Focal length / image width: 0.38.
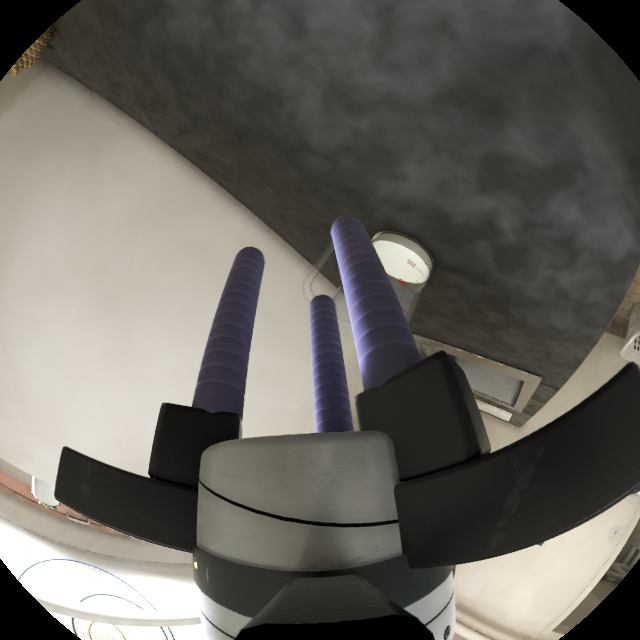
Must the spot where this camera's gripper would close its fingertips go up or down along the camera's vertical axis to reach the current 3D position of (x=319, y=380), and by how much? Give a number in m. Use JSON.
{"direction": "down", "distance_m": 0.063}

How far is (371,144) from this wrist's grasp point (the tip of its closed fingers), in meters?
0.152

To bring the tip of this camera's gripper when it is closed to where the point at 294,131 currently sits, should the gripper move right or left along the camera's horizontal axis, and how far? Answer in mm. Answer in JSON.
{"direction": "left", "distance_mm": 20}

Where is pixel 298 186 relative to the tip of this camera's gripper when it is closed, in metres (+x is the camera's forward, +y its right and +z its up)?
(0.176, -0.023, 0.160)

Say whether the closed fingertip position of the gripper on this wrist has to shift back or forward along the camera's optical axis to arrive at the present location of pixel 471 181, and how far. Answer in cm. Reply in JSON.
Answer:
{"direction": "forward", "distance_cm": 2.0}

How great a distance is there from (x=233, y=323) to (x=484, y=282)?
31.9cm

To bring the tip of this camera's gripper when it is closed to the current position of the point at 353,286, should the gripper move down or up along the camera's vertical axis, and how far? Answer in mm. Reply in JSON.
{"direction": "down", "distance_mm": 24}

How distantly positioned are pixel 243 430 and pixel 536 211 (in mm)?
747

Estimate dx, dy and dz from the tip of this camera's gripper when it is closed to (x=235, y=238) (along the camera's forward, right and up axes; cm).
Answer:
(34.9, -17.7, 14.5)

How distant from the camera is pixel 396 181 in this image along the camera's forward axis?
21.3 cm

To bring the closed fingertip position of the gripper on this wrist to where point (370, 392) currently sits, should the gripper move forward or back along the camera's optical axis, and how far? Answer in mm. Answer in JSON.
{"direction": "back", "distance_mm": 83}

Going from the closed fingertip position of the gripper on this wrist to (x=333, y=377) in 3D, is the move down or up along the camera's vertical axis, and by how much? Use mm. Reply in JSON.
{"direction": "down", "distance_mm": 61}

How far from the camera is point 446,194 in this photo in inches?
7.45

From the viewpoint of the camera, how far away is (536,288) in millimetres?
205

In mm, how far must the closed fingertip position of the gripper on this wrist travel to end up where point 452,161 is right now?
157

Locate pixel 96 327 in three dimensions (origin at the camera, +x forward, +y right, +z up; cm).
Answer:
(33.9, -45.4, -1.5)

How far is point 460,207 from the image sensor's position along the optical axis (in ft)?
0.631

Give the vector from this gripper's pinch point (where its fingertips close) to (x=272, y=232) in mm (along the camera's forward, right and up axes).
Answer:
(397, -104, 172)

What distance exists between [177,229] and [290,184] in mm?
261

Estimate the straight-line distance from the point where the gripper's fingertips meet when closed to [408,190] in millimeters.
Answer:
164
